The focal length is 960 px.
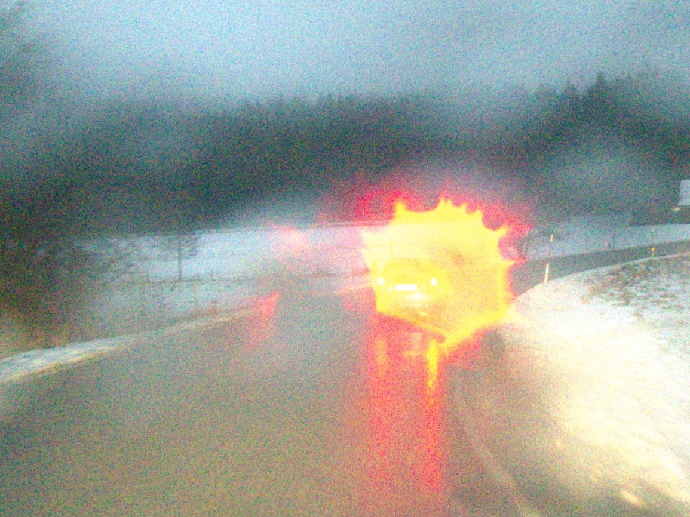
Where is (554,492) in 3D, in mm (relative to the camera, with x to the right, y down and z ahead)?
(1404, 1495, 6436)

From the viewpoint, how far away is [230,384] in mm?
12150

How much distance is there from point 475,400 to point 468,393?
0.26 metres

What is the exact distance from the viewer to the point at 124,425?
353 inches

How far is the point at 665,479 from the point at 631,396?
482cm

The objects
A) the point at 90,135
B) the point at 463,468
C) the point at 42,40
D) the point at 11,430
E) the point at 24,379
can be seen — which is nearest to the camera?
the point at 463,468

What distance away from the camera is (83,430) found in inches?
342

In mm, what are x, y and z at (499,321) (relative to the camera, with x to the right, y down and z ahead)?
(3881, 1510, 24132)

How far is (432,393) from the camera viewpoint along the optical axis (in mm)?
11482

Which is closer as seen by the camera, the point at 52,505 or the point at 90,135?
the point at 52,505

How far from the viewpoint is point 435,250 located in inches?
889

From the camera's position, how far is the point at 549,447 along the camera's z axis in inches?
325

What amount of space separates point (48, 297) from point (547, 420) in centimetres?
1298

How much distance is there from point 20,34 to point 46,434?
47.8ft

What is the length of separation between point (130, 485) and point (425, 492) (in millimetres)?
2021

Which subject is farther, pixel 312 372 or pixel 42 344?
pixel 42 344

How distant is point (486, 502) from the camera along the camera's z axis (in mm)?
6321

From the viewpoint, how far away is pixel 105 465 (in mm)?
7280

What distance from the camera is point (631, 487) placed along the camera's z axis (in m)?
6.79

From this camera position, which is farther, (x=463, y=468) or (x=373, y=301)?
(x=373, y=301)

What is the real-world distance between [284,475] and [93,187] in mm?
17167

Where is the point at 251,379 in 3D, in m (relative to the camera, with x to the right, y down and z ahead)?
(-1.21, 1.49, 12.43)

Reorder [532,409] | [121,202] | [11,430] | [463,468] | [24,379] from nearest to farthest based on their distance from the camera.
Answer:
[463,468]
[11,430]
[532,409]
[24,379]
[121,202]
